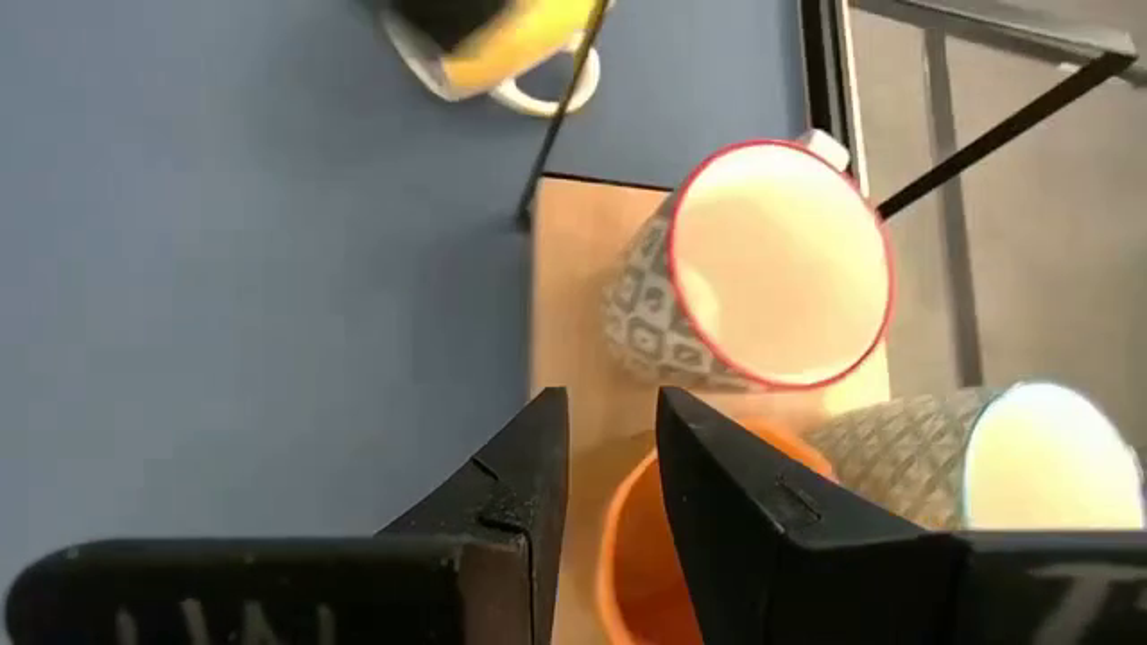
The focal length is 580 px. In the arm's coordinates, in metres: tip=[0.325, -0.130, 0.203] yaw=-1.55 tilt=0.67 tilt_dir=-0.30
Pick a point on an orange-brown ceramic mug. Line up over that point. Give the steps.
Orange-brown ceramic mug: pixel (647, 617)
Spot straight below the gripper: (495, 460)
Offset right in the picture ~ 0.054 m
Offset up in the picture ~ -0.062 m
Picture right, in the arm's axes = (cos(yaw), sin(yaw)) = (cos(-1.55), sin(-1.55)) = (0.021, -1.000)
Picture up, in the arm's axes = (-sin(yaw), cos(yaw)) = (1.000, 0.021)
Move = offset right * picture right + offset up * picture up = 0.054 * (0.021, -1.000) + (-0.062) * (1.000, 0.021) = (-0.061, -0.055) m
Goal = tip + move = (0.325, -0.130) + (-0.061, -0.055) = (0.264, -0.185) m
Distance to move = sqrt((-0.061)**2 + (-0.055)**2) = 0.082 m
Lined up already (within 0.02 m)? 0.082 >= 0.02, so no
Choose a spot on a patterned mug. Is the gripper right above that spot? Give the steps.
Patterned mug: pixel (750, 287)
Spot straight below the gripper: (495, 460)
Offset right in the picture ~ 0.060 m
Offset up in the picture ~ 0.049 m
Picture right, in the arm's axes = (cos(yaw), sin(yaw)) = (cos(-1.55), sin(-1.55)) = (0.021, -1.000)
Picture up, in the arm's axes = (-sin(yaw), cos(yaw)) = (1.000, 0.021)
Move = offset right * picture right + offset up * picture up = 0.060 * (0.021, -1.000) + 0.049 * (1.000, 0.021) = (0.050, -0.059) m
Goal = tip + move = (0.325, -0.130) + (0.050, -0.059) = (0.375, -0.189) m
Distance to move = sqrt(0.050**2 + (-0.059)**2) = 0.077 m
Lined up (within 0.02 m)? 0.077 >= 0.02, so no
